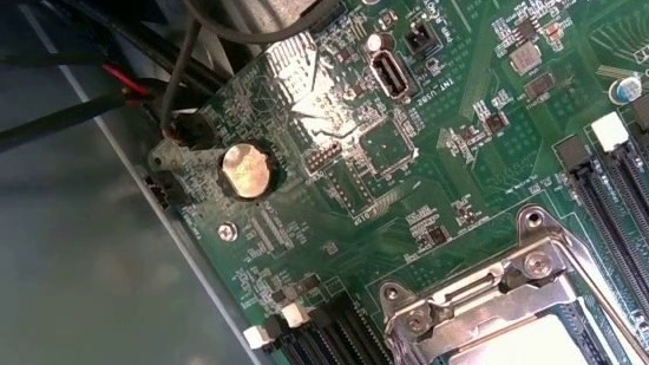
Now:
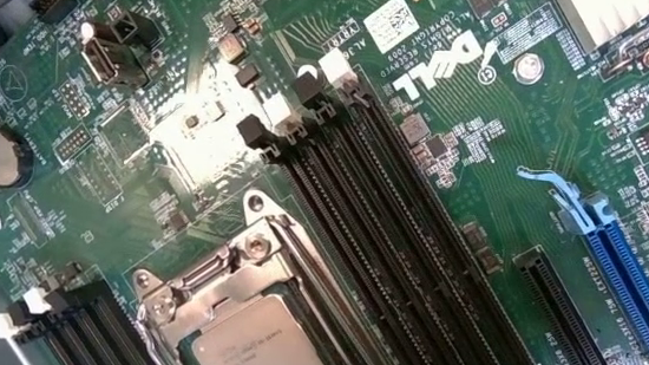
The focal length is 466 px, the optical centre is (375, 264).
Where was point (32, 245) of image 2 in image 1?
[268, 255]
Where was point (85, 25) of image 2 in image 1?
[373, 36]
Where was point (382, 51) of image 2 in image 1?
out of view
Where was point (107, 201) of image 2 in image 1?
[357, 213]
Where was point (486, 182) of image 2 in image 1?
out of view
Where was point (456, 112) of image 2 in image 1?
out of view
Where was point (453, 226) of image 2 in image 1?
out of view
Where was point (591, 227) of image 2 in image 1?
out of view
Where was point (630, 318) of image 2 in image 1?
out of view
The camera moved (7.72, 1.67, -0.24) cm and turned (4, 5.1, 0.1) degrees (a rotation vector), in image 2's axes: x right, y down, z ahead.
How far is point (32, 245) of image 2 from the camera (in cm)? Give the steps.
Same point in image 1: (268, 255)
Lens distortion: small
Corrected for the turn = (268, 255) rotated by (-4, -5.1, -0.1) degrees = (223, 288)
Parallax in x = 223 - 32 = 191 px
Pixels from centre = 223 - 375 = -152 px
Depth = (focal length * move right - pixels from centre * move ahead) / parallax = (466 * 7.72 - (-152) * (-0.24)) / 191 = (3597.52 - 36.48) / 191 = 3561.04 / 191 = 18.6 cm
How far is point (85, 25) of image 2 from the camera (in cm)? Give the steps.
Same point in image 1: (373, 36)
Lens distortion: small
Corrected for the turn = (373, 36) rotated by (-4, -5.1, -0.1) degrees = (332, 74)
Parallax in x = 332 - 85 = 247 px
Pixels from centre = 332 - 375 = -43 px
Depth = (focal length * move right - pixels from centre * move ahead) / parallax = (466 * 7.72 - (-43) * (-0.24)) / 247 = (3597.52 - 10.32) / 247 = 3587.2 / 247 = 14.5 cm
